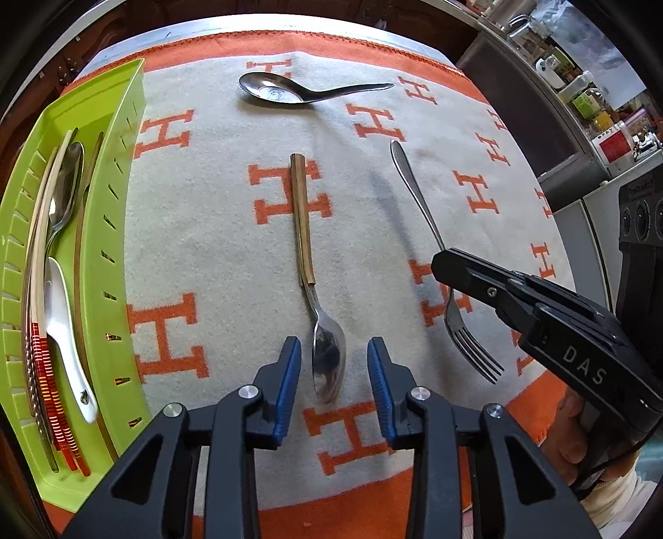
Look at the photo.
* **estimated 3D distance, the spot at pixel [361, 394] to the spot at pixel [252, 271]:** 89 millimeters
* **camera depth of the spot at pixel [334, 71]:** 196 millimeters
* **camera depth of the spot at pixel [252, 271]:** 132 millimeters
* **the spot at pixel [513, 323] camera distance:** 91 millimeters
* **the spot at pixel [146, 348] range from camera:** 106 millimeters
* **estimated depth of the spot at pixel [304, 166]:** 150 millimeters
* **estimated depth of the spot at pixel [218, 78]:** 160 millimeters
